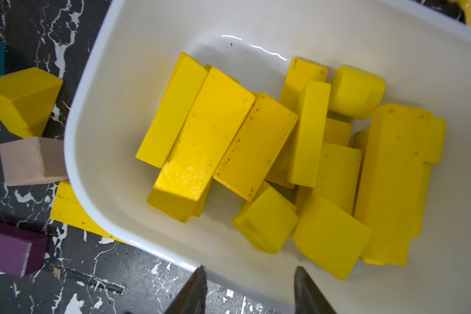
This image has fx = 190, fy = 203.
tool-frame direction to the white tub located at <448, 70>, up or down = up
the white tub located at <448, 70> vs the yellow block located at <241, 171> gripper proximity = the yellow block
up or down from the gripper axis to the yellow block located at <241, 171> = up
